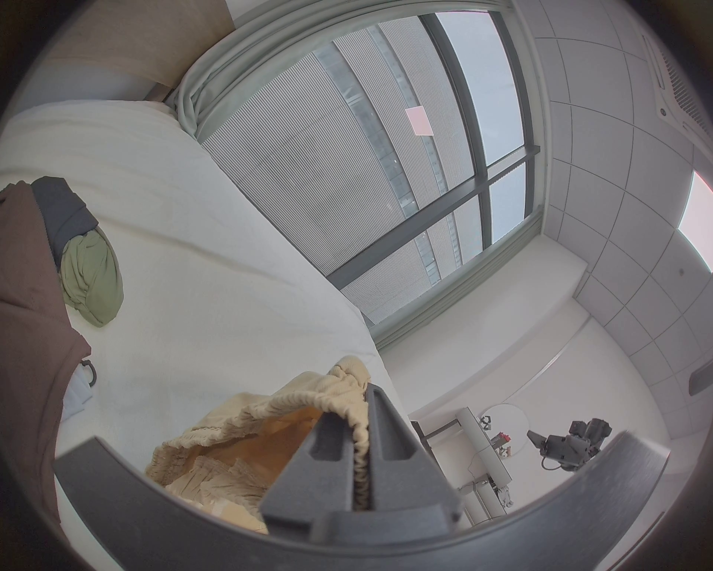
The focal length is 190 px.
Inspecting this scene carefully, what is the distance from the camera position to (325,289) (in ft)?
3.982

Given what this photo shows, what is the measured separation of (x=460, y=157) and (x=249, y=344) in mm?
1850

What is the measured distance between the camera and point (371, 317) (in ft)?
6.365

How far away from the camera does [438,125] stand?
3.482 ft

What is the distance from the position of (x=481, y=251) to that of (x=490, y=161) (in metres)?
0.988

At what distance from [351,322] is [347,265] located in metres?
0.508

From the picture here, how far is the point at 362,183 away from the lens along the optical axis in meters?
1.206

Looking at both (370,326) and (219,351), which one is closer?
(219,351)

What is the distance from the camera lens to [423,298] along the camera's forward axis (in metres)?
1.873

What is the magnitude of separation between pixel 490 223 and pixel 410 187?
41.86 inches

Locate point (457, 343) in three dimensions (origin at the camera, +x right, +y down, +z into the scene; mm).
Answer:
(1066, 608, 1848)

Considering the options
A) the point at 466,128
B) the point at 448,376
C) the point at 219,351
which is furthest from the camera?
the point at 448,376

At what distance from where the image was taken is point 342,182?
1162mm

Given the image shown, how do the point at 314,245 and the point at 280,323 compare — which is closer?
the point at 280,323

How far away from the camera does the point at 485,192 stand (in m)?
1.465

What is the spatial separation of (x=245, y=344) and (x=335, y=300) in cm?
86.4

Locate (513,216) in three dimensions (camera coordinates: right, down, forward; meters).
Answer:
(1.889, -0.830, 1.834)

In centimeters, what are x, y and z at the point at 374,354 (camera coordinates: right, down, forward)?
(12.0, 46.6, 126.1)

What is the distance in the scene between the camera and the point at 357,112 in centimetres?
89.0

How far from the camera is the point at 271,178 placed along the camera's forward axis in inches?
38.94

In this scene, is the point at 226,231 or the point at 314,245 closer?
the point at 226,231

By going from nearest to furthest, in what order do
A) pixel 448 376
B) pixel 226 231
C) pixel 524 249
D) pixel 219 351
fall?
pixel 219 351, pixel 226 231, pixel 448 376, pixel 524 249

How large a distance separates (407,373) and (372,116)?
2.243 meters
